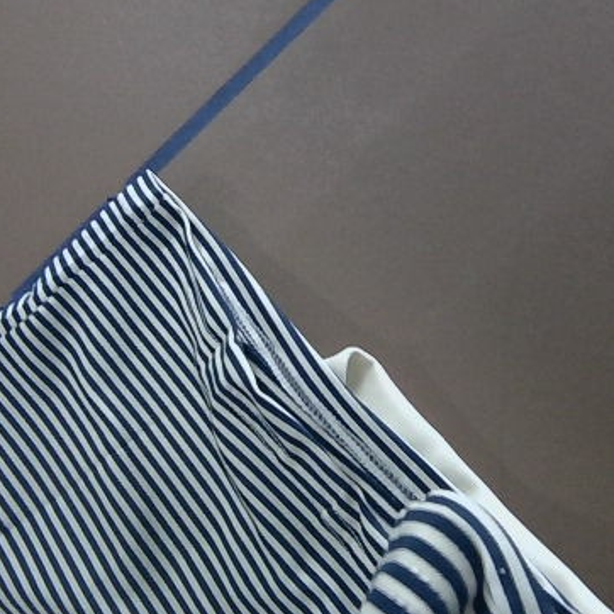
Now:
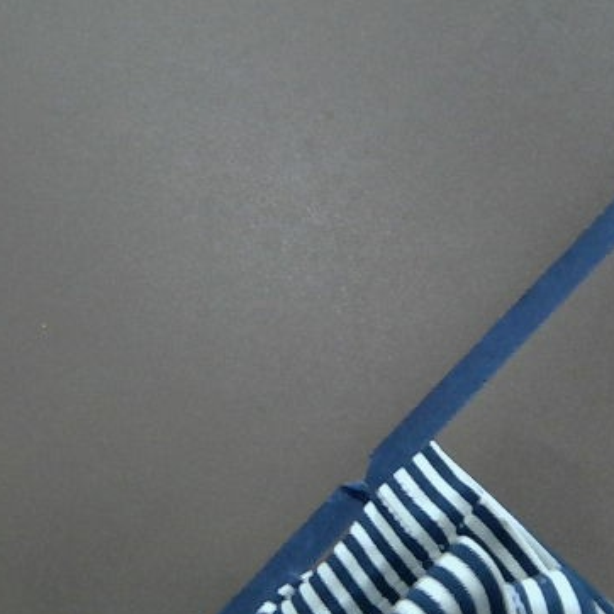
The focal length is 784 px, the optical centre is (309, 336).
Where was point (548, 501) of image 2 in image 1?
[213, 203]
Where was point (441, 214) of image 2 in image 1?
[182, 44]
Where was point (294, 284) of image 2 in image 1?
[94, 86]
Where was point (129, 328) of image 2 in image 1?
out of view
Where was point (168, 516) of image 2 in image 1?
[16, 218]
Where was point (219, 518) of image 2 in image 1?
[43, 218]
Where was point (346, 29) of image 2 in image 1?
out of view
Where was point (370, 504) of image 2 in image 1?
[115, 203]
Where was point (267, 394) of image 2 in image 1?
[74, 150]
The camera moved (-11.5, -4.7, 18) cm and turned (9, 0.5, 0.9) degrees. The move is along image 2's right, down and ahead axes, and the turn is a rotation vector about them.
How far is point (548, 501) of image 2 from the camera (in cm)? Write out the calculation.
In image 1: (213, 203)
Lens distortion: small
With the camera's turn undone = (213, 203) rotated by (-9, -0.5, -0.9) degrees = (206, 329)
Disparity in x = 206 - 548 = -342 px
Pixels from centre = 206 - 309 = -103 px
Depth = (focal length * move right - pixels from centre * move ahead) / disparity = (784 * (-11.5) - (-103) * 18) / (-342) = (-9016 - (-1854)) / (-342) = -7162 / (-342) = 20.9 cm
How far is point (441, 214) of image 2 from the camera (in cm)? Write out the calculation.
In image 1: (182, 44)
Lens distortion: small
With the camera's turn undone = (182, 44) rotated by (-9, -0.5, -0.9) degrees = (177, 179)
Disparity in x = 177 - 441 = -264 px
Pixels from centre = 177 - 309 = -132 px
Depth = (focal length * move right - pixels from centre * move ahead) / disparity = (784 * (-11.5) - (-132) * 18) / (-264) = (-9016 - (-2376)) / (-264) = -6640 / (-264) = 25.2 cm
